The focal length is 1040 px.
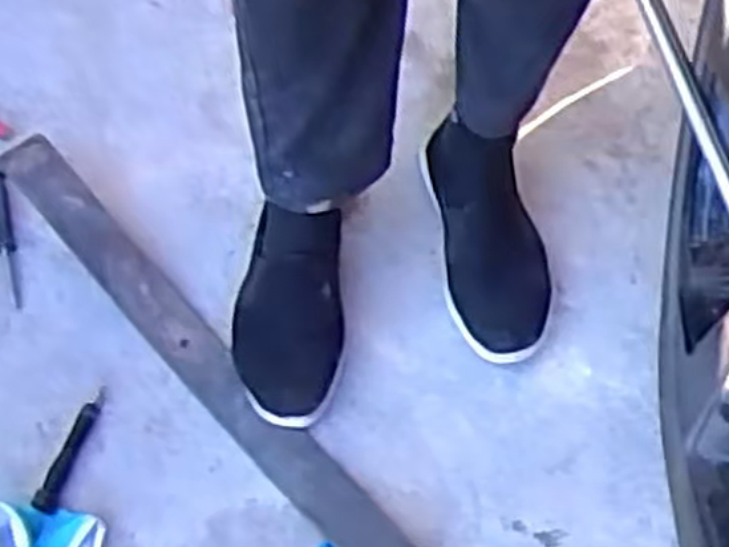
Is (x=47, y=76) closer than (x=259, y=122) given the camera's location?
No

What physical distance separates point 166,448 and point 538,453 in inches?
12.60

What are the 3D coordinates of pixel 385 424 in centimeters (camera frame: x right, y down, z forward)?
(1.9, 13.1, 90.8)

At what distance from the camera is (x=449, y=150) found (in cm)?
93.2

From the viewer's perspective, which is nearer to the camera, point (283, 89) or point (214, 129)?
point (283, 89)

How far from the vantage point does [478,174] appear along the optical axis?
0.903m

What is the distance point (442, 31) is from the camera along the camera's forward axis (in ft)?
3.637

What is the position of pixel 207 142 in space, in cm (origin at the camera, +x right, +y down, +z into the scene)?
(-15.4, -12.9, 103.2)

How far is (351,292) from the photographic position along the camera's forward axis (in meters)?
0.959

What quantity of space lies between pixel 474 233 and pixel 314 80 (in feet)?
0.690

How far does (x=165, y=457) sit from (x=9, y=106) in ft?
1.398

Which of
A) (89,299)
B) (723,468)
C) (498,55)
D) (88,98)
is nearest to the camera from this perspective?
(723,468)

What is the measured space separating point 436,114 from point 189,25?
0.285m

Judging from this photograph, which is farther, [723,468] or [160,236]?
[160,236]

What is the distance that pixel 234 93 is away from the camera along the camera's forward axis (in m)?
1.068

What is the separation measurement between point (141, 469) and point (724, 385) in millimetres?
479

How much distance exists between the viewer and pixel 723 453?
76.5 cm

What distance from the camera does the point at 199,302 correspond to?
3.114ft

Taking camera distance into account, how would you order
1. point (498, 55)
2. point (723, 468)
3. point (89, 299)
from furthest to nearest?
point (89, 299)
point (498, 55)
point (723, 468)

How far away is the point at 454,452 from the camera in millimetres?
897

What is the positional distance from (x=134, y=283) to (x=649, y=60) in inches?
22.57

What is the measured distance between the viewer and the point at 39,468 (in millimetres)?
886

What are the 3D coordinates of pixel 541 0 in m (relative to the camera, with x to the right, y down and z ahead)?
(0.133, -0.206, 0.792)
